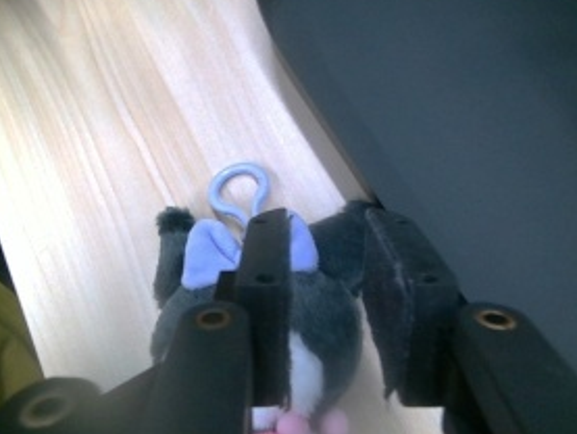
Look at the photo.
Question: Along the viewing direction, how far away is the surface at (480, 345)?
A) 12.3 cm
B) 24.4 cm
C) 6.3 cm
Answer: C

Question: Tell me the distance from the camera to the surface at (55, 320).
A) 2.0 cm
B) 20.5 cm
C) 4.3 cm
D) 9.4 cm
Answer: B

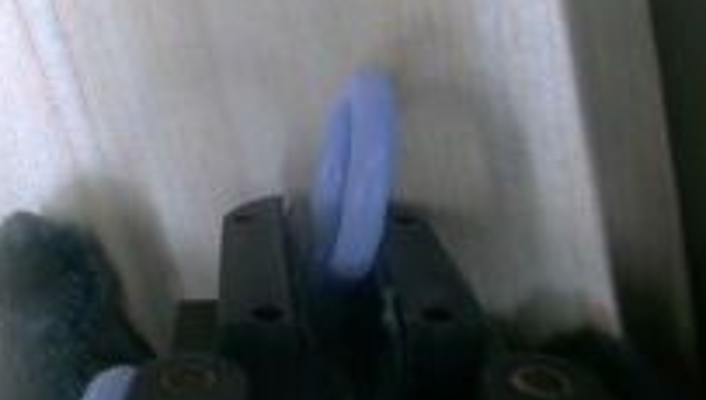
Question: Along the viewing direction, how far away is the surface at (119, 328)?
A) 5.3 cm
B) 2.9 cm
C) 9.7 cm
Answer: C

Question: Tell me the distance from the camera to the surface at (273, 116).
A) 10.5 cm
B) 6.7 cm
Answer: A

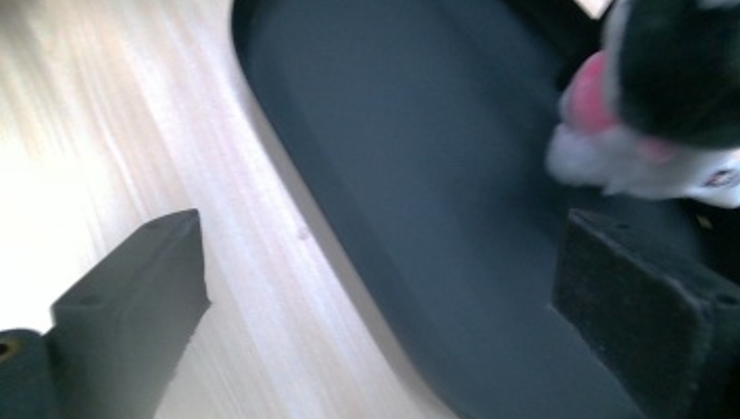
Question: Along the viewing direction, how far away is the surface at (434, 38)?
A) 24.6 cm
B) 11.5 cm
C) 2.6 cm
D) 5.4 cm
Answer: A

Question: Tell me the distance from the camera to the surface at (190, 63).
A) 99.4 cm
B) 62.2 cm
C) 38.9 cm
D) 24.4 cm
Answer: D

